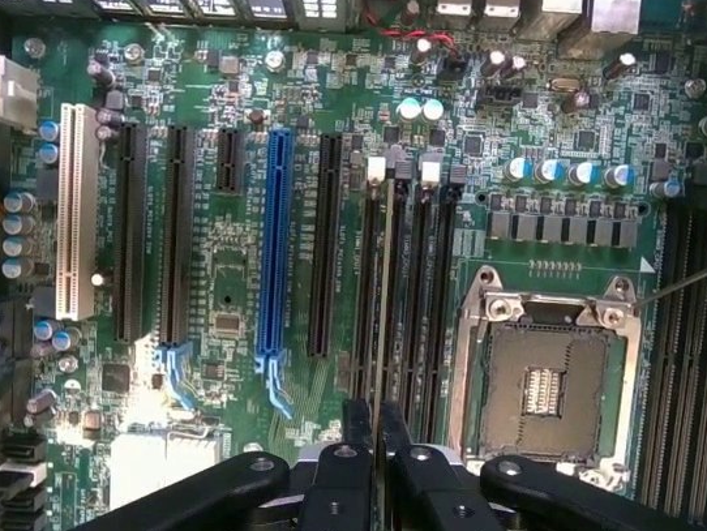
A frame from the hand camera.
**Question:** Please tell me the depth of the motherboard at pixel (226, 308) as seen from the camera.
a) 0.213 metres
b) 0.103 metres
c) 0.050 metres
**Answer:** a)

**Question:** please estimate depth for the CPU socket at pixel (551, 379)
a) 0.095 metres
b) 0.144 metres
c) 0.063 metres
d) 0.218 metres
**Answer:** d)

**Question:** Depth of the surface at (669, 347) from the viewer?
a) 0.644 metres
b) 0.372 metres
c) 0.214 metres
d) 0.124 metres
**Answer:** c)

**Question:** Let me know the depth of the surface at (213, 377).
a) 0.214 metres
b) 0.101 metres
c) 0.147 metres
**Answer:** a)

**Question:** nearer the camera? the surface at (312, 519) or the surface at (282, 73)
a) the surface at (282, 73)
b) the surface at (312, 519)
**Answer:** b)

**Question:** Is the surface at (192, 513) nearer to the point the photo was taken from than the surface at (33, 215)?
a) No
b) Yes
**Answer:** b)

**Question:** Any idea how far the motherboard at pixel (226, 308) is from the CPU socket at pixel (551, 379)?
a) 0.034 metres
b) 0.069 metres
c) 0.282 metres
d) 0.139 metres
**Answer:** d)

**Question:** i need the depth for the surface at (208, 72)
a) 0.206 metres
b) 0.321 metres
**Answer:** a)

